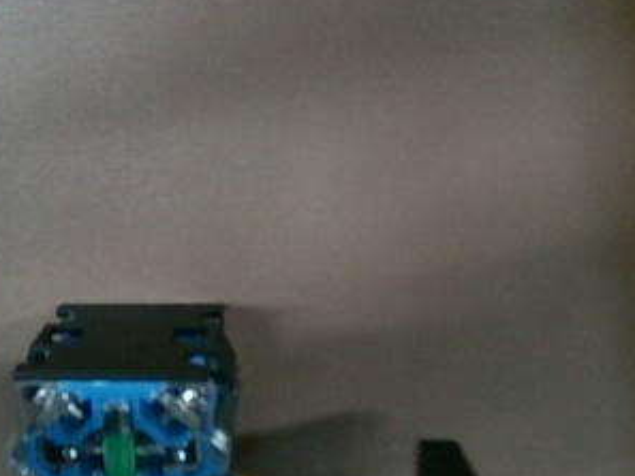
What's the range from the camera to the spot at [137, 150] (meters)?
about 0.148 meters

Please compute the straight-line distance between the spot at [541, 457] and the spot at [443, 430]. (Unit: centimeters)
about 2.1 centimeters

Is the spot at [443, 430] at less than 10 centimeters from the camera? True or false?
false

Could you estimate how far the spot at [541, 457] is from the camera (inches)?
about 6.8 inches

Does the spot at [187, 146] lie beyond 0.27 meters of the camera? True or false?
false

